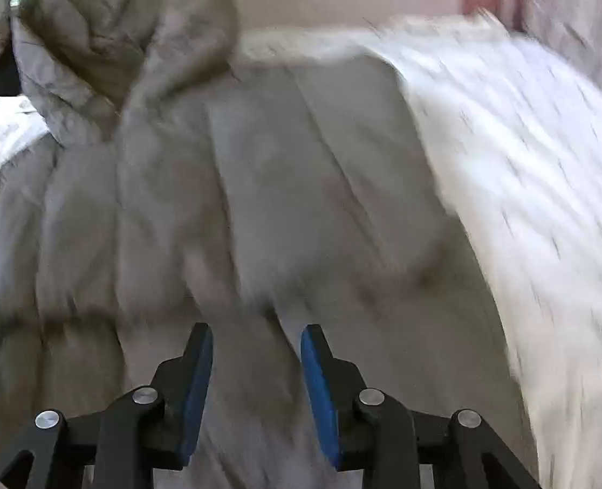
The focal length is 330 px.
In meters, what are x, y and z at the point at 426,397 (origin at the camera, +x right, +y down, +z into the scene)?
(0.057, 0.066, 0.128)

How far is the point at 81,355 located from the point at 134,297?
0.053m

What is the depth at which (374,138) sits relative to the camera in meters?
0.194

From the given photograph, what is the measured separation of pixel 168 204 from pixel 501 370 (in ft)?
0.680

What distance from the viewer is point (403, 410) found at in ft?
0.237

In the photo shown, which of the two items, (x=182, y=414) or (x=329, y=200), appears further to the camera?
(x=329, y=200)

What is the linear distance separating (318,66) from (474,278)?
19.4 cm

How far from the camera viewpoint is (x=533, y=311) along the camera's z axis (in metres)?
0.173

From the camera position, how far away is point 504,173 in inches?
9.16

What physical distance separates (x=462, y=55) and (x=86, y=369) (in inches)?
19.69

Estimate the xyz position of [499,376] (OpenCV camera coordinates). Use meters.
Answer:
(0.096, 0.060, 0.128)

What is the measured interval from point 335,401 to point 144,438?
0.156 ft

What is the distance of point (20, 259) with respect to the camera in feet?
0.585

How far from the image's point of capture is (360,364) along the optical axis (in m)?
0.143

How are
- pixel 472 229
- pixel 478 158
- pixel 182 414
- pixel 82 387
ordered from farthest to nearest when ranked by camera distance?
pixel 478 158, pixel 472 229, pixel 82 387, pixel 182 414

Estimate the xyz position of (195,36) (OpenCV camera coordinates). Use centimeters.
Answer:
(-10.2, -21.6, 28.1)

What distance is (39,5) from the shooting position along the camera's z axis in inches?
8.62

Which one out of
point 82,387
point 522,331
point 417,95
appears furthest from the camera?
point 417,95

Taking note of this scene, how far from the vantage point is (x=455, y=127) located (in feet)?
0.871

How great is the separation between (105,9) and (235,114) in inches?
9.91

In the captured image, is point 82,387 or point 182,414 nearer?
point 182,414

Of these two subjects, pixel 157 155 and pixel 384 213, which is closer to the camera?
pixel 384 213

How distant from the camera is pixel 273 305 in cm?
16.8
